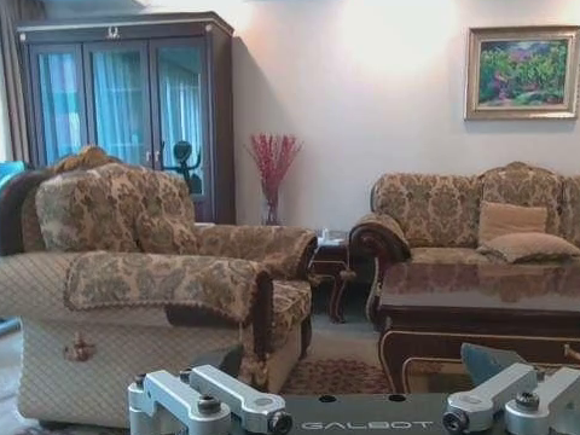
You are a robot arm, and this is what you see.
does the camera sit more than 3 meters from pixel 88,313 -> Nope.
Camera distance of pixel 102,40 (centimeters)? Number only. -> 366.8
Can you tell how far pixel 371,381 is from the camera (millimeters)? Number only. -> 2154
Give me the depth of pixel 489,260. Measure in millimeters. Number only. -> 2814
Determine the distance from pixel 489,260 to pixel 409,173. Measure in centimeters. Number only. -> 90.9
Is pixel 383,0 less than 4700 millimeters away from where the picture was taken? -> Yep.
